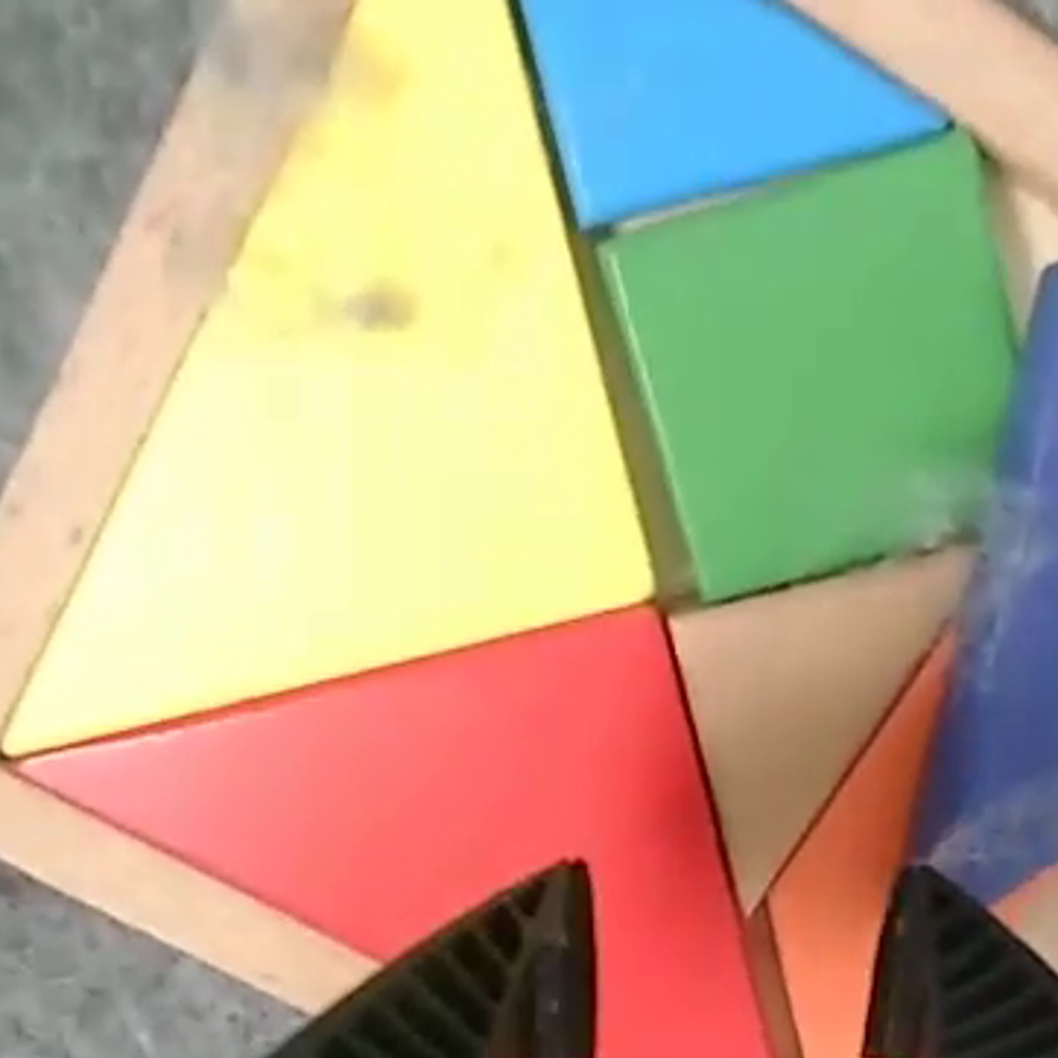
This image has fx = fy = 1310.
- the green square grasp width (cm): 3
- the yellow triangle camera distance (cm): 12
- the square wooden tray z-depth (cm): 12
